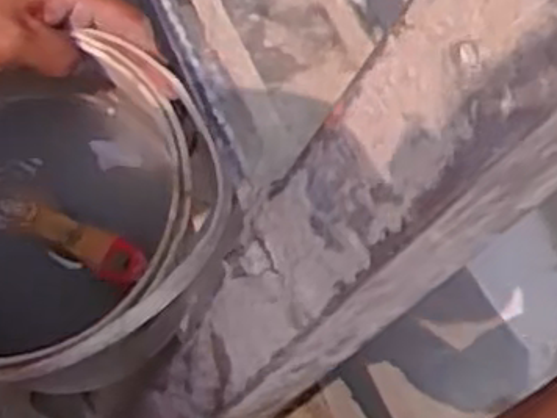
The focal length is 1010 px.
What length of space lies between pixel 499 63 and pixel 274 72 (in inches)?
5.68

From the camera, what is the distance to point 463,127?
0.683 ft

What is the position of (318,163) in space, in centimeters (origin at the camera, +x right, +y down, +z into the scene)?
(1.0, -1.2, 26.1)

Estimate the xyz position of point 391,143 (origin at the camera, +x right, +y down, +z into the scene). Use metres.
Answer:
(0.026, -0.015, 0.233)

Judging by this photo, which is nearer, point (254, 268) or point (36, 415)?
point (254, 268)

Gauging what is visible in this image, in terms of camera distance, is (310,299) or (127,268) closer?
(310,299)

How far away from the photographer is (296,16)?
1.111ft

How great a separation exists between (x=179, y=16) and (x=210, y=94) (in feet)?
0.093

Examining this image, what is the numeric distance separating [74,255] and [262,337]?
25.2 cm

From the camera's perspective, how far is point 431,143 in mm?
219

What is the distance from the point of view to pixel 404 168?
232 millimetres

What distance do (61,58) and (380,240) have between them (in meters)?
0.299

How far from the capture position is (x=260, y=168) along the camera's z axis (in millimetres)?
316

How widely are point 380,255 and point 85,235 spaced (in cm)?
34.0

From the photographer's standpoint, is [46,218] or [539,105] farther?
[46,218]

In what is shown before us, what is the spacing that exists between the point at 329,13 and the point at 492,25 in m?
0.160

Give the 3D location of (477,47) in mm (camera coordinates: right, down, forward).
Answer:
(38, -31, 193)

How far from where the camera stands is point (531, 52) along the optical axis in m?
0.182

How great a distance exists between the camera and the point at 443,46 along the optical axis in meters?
0.202

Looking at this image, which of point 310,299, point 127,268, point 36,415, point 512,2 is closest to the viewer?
point 512,2

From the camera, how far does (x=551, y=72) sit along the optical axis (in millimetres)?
181

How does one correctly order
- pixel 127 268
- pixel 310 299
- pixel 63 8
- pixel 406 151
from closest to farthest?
pixel 406 151, pixel 310 299, pixel 63 8, pixel 127 268

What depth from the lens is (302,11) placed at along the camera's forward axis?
340 mm
